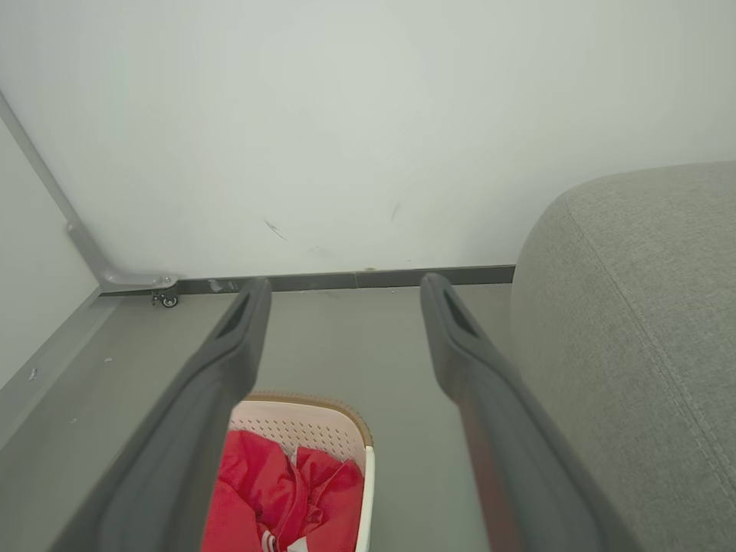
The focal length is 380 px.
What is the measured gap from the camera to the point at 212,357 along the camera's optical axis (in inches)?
3.28

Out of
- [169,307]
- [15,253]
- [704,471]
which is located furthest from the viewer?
[169,307]

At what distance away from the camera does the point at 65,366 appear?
81.2 cm

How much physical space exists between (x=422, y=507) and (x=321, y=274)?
537mm

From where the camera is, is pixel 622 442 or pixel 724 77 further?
pixel 724 77

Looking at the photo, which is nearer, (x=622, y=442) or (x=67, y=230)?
(x=622, y=442)

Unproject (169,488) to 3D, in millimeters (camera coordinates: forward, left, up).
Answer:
(58, 33, -35)

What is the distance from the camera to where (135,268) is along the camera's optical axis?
95.4 centimetres

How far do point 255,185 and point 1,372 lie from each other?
2.097 feet

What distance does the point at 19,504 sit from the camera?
56.3 cm

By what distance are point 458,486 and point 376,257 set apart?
481 mm

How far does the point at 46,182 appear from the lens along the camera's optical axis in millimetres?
810

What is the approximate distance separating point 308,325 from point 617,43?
70.2cm

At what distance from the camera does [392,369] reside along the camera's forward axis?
0.72 m

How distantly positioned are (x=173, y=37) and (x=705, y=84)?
836 mm

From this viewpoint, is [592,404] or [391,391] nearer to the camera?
[592,404]

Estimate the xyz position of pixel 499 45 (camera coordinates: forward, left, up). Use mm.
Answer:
(609, -195, 343)

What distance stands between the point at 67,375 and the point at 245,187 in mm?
599

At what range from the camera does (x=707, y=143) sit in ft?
2.17

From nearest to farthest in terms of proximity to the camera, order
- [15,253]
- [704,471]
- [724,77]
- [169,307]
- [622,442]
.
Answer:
1. [704,471]
2. [622,442]
3. [724,77]
4. [15,253]
5. [169,307]

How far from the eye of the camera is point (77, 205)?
85.5 centimetres

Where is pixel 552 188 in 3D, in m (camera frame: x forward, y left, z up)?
(0.735, -0.331, 0.158)

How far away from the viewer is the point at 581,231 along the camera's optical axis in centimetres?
40.5
